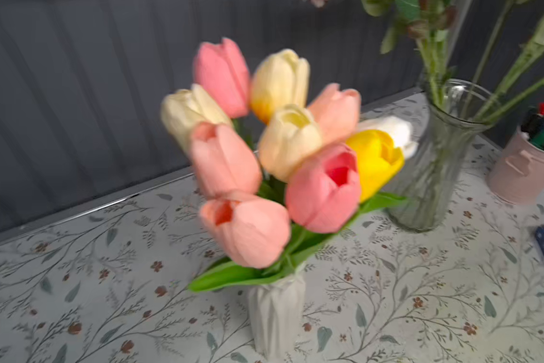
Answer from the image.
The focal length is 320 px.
Measured across, the pink tulip at (247, 222) comes to 4.3 centimeters.
The estimated distance from the white ceramic vase at (276, 299) to the yellow tulip at (282, 74) is 18.4 centimeters.
